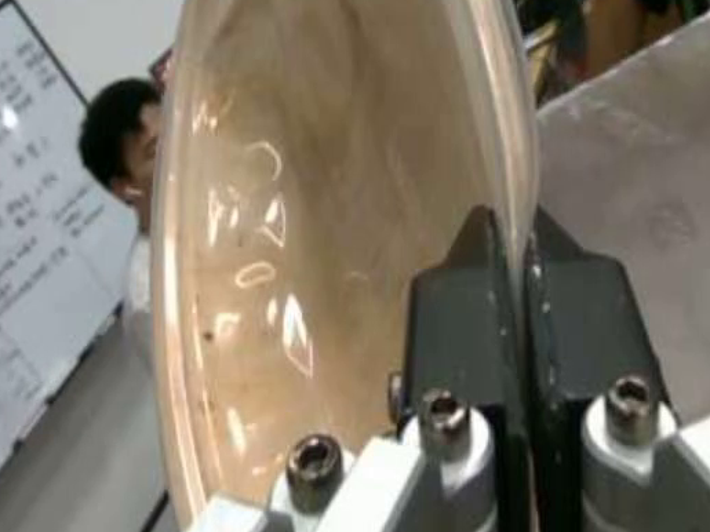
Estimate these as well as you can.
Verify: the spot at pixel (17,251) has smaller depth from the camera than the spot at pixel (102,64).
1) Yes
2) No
1
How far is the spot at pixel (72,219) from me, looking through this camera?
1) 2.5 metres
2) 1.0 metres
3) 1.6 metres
1
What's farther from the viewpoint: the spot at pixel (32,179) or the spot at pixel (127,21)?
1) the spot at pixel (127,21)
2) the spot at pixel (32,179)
1
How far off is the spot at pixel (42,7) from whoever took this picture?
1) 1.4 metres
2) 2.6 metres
2
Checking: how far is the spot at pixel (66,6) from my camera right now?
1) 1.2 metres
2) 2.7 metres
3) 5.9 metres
2
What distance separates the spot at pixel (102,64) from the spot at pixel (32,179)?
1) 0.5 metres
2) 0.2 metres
1
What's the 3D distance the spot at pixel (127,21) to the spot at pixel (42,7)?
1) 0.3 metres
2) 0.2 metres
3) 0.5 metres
1
